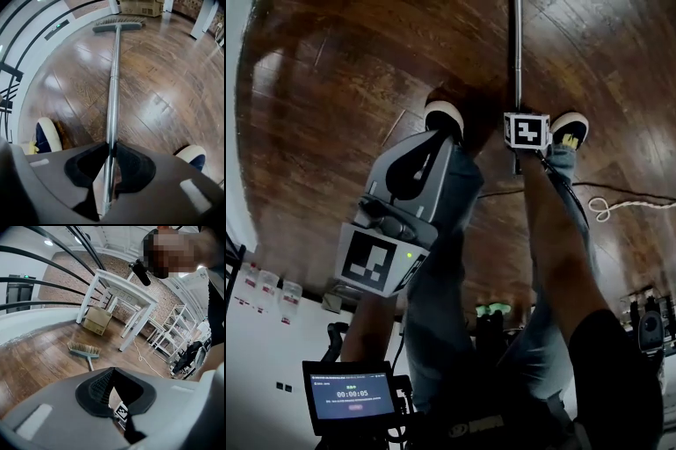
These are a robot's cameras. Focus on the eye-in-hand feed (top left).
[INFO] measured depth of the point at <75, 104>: 11.8 cm
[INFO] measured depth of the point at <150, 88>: 9.7 cm
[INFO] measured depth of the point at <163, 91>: 9.2 cm
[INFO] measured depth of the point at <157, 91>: 9.4 cm
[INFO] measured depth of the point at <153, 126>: 8.8 cm
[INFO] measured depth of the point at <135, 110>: 9.6 cm
